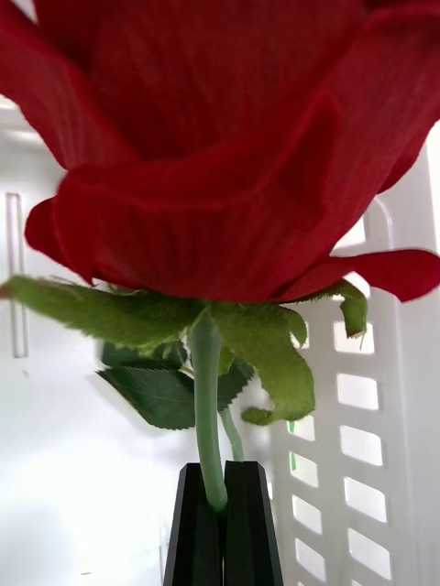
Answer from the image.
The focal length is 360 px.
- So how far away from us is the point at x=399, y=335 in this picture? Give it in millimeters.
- I'd estimate 153 mm.
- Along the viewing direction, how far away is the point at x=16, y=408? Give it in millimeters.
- 160 mm, roughly.
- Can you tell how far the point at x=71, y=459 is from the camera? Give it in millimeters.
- Close to 168 mm.
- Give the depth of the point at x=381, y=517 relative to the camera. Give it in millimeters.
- I'd say 164 mm.
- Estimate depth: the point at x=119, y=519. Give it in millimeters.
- Around 175 mm.
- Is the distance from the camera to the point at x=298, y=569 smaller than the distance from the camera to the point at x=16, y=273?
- no
